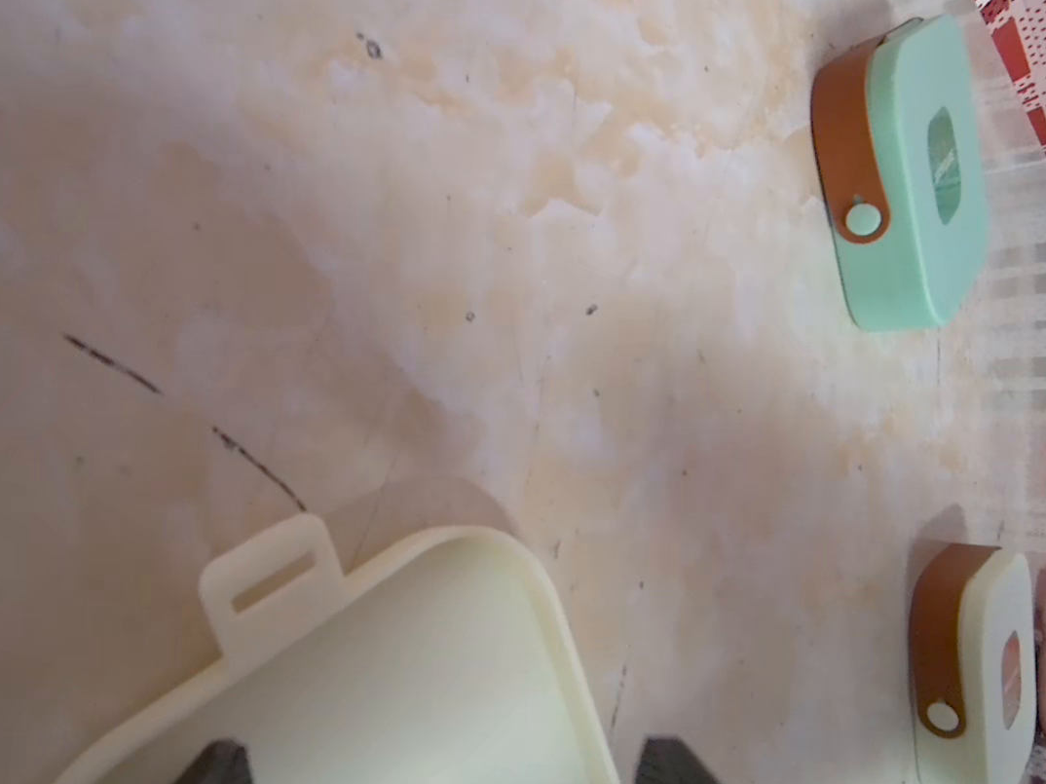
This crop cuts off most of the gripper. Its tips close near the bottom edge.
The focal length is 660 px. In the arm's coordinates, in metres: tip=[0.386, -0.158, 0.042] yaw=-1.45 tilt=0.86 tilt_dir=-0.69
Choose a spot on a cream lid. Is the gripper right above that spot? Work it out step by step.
Cream lid: at (389, 637)
Spot straight below the gripper: (346, 723)
Gap right in the picture ≈ 0.010 m
Gap up in the picture ≈ 0.012 m
Picture right, in the arm's axes = (cos(yaw), sin(yaw)) = (cos(-1.45), sin(-1.45)) = (0.121, -0.993)
Picture up, in the arm's axes = (-sin(yaw), cos(yaw)) = (0.993, 0.121)
Move = gap right × picture right + gap up × picture up = 0.010 × (0.121, -0.993) + 0.012 × (0.993, 0.121) = (0.013, -0.008) m
Goal = tip + move = (0.386, -0.158) + (0.013, -0.008) = (0.399, -0.166) m
Length of the move = √(0.013² + (-0.008)²) = 0.015 m
Lined up (within 0.02 m)? 0.015 < 0.02, so yes
